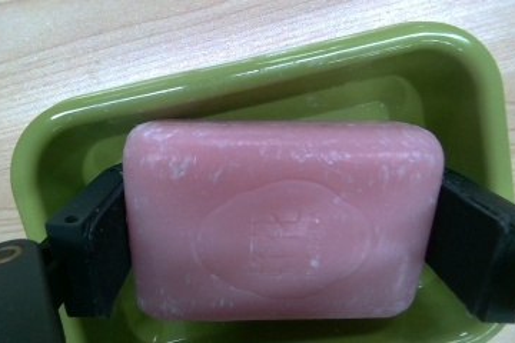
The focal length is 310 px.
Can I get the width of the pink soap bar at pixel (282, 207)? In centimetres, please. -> approximately 5 cm
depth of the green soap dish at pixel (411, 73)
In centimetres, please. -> approximately 9 cm
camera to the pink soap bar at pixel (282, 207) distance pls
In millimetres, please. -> approximately 70 mm
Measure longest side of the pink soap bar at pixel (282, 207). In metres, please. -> approximately 0.07 m
